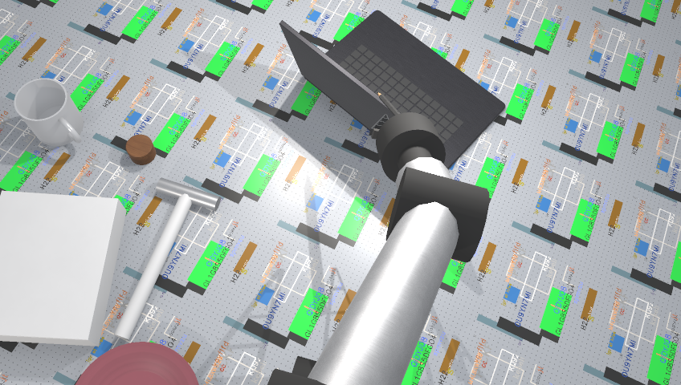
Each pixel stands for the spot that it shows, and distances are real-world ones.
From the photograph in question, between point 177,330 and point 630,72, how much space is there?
3.392 ft

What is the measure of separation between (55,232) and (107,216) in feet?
0.269

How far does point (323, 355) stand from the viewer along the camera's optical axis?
43.5 cm

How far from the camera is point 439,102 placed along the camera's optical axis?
117.0 centimetres

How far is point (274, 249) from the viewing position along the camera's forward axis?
103.5 centimetres

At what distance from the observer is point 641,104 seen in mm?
1219

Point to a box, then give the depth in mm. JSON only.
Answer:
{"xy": [56, 265], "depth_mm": 938}

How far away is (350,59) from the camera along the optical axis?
1194 millimetres

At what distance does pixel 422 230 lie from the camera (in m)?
0.559

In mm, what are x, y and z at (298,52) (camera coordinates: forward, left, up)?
(1043, 74, 246)

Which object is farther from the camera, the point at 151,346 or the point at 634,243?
the point at 634,243

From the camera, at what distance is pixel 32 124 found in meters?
1.015

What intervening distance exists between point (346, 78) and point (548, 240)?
47.4 centimetres

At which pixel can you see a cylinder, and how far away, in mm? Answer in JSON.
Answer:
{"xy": [140, 149], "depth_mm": 1056}

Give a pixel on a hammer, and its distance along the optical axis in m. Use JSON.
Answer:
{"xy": [163, 247], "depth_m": 0.995}

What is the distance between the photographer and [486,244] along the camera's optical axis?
1068 mm

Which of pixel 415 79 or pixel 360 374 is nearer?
pixel 360 374

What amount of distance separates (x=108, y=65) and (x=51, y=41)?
12.8cm

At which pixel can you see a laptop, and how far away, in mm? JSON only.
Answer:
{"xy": [397, 79], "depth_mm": 1183}

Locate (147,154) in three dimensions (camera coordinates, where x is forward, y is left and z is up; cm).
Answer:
(105.5, 34.2, 6.8)
